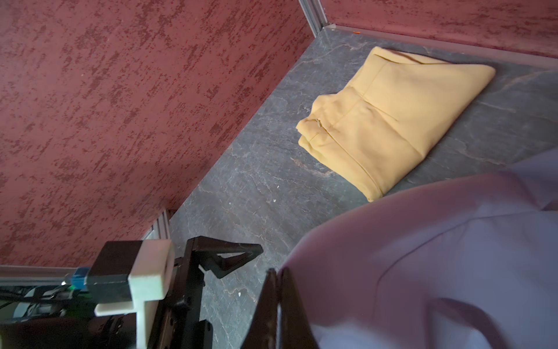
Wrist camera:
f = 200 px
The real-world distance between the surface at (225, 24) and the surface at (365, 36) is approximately 33 cm.
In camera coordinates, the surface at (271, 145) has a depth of 49 cm.
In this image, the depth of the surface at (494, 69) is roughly 26 cm.
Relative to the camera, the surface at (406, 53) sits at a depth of 36 cm.
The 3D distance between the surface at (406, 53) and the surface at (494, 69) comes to 13 cm.
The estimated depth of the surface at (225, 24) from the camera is 47 cm.
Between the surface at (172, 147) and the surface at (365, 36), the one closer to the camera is the surface at (365, 36).
